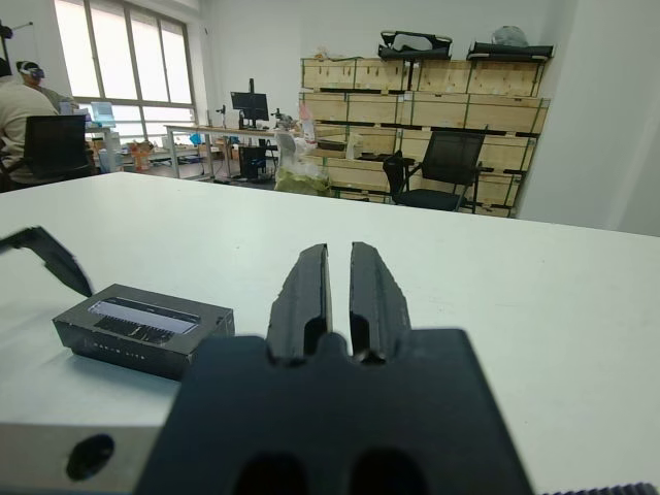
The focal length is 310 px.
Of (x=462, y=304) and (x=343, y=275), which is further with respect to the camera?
(x=343, y=275)

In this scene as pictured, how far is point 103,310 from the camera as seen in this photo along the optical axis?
0.752ft

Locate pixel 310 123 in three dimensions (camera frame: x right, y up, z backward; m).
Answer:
(-0.304, 1.434, -3.097)

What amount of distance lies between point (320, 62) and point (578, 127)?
2.309 metres

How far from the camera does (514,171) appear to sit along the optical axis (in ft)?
8.034

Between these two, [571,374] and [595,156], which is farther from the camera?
[595,156]

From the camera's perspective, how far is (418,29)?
9.412 ft

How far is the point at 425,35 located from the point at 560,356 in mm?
3079

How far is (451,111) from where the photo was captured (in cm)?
250.9

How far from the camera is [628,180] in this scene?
6.603 feet

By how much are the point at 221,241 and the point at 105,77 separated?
5141mm

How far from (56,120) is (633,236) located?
2.863 m

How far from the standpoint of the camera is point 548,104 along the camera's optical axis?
7.370ft

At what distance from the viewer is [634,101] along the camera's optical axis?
1.881m

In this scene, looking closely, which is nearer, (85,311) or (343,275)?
(85,311)

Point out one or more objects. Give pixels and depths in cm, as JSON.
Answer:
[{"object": "box", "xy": [144, 329], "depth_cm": 21.5}, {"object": "person", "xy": [26, 104], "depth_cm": 185.5}]

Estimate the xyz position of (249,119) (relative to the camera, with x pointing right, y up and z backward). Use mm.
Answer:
(-1143, 1812, -3803)

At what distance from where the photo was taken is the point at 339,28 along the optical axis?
3.042 metres
